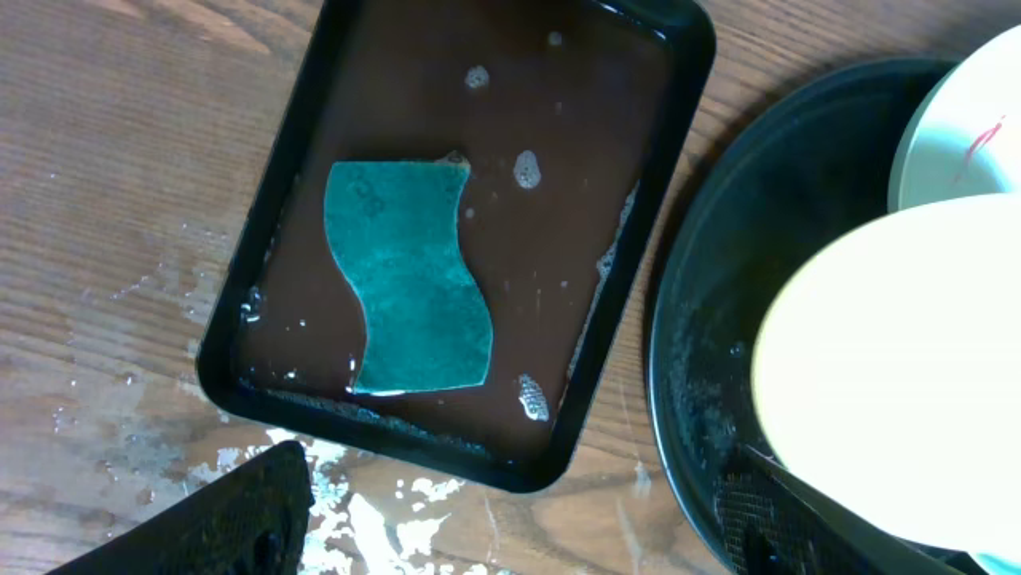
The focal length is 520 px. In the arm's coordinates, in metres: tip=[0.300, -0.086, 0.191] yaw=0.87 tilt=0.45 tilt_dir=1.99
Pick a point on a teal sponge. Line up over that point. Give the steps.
Teal sponge: pixel (407, 278)
Where the gripper would land: (441, 332)
Error right in the picture ≈ -0.018 m
Error up in the picture ≈ 0.029 m
Picture right, in the arm's axes = (cos(yaw), sin(yaw)) = (cos(0.87), sin(0.87)) = (0.645, 0.764)
Picture up, in the arm's axes = (-sin(yaw), cos(yaw)) = (-0.764, 0.645)
Move = error right × picture right + error up × picture up = -0.018 × (0.645, 0.764) + 0.029 × (-0.764, 0.645) = (-0.034, 0.005) m
Target = tip + move = (0.300, -0.086) + (-0.034, 0.005) = (0.266, -0.081) m
Length of the move = √((-0.034)² + 0.005²) = 0.034 m
Lined up to begin with (within 0.02 m)? 0.034 ≥ 0.02, so no
